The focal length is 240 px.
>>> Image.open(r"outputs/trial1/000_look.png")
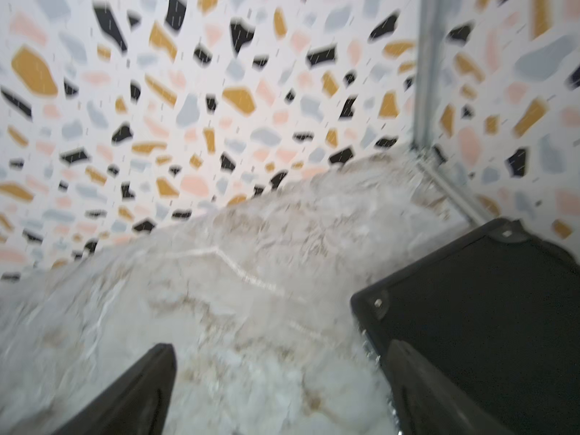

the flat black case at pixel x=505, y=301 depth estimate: 227 millimeters
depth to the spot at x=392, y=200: 425 millimeters
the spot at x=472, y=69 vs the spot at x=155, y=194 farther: The spot at x=155, y=194
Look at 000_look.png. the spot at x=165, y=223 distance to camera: 577 millimeters
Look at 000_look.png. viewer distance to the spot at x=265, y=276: 397 millimeters
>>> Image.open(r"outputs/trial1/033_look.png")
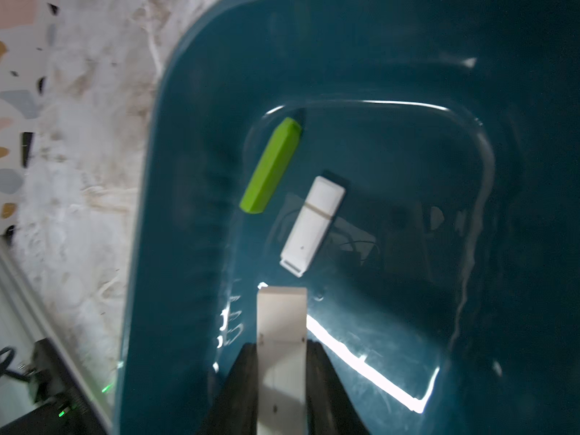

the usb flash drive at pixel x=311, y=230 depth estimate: 139 millimeters
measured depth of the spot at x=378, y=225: 130 millimeters
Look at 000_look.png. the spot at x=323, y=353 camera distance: 299 millimeters
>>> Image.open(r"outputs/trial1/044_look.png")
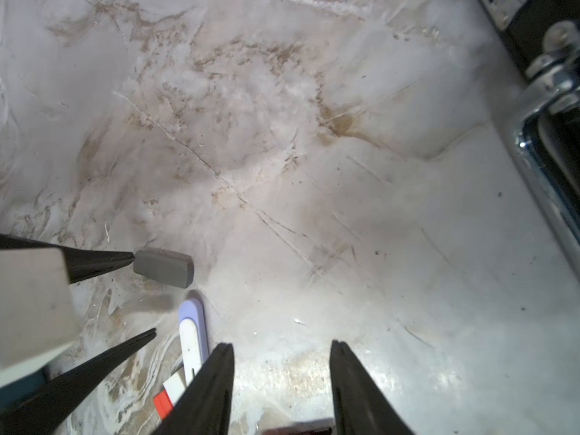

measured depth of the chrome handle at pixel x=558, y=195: 109 millimeters
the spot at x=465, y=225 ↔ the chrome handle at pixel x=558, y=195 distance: 35 millimeters
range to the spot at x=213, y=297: 175 millimeters
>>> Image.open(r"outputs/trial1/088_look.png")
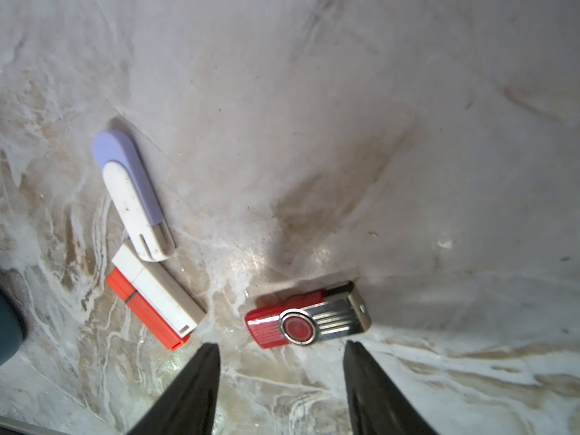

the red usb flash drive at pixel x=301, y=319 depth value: 100 millimeters
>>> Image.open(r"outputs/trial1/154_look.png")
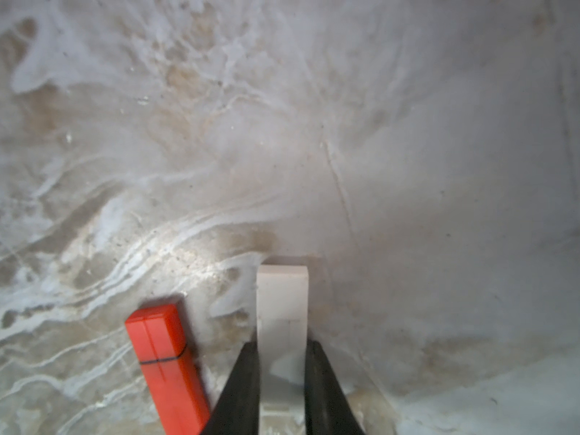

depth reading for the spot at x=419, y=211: 83 millimeters
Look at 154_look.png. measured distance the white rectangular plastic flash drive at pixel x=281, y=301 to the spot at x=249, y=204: 33 millimeters
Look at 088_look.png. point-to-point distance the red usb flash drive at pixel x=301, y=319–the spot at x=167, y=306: 75 millimeters
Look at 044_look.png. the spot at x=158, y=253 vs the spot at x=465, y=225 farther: The spot at x=158, y=253
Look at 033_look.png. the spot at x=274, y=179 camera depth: 146 millimeters
